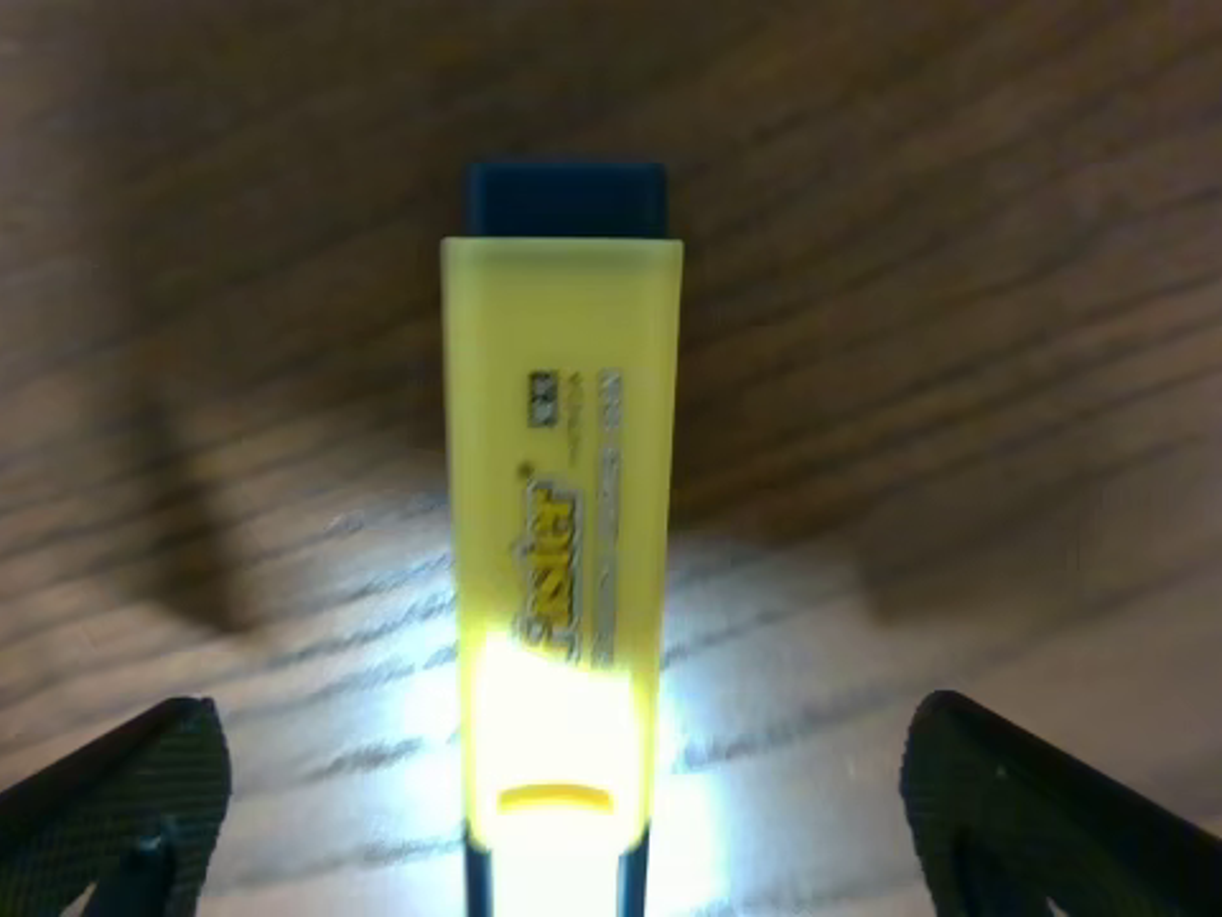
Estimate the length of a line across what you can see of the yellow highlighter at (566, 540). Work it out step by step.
Physical size: about 2.4 cm
Edge pixels: (454, 540), (665, 540)
Size in pixels = 665 - 454 = 211 px
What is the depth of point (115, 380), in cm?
10.3
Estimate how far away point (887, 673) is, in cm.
11.4
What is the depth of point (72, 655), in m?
0.11
